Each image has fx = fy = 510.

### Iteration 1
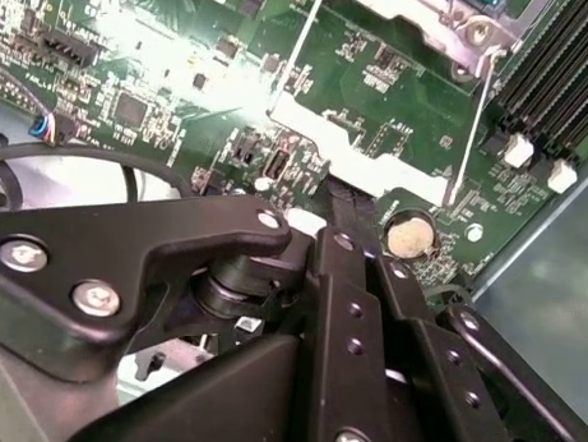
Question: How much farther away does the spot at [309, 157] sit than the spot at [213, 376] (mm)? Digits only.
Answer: 130

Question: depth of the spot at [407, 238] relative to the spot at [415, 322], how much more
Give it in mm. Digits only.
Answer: 111

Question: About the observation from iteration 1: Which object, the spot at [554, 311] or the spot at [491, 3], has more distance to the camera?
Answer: spot at [554, 311]


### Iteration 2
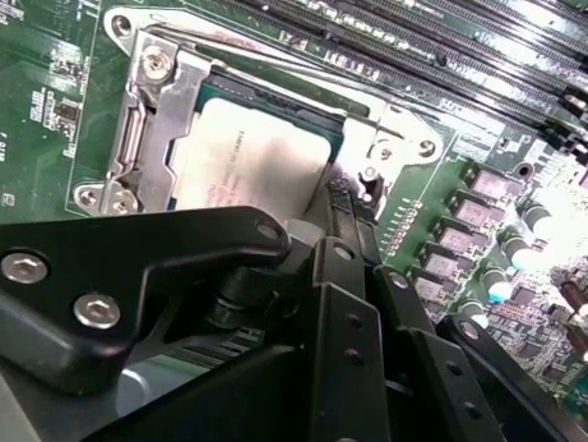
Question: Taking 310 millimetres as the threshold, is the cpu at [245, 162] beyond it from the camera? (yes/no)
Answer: No.

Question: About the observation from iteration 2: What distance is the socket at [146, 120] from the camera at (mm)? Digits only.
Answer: 149

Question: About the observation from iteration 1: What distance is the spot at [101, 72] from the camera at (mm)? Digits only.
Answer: 190

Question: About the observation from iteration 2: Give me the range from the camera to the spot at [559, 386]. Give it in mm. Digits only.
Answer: 198

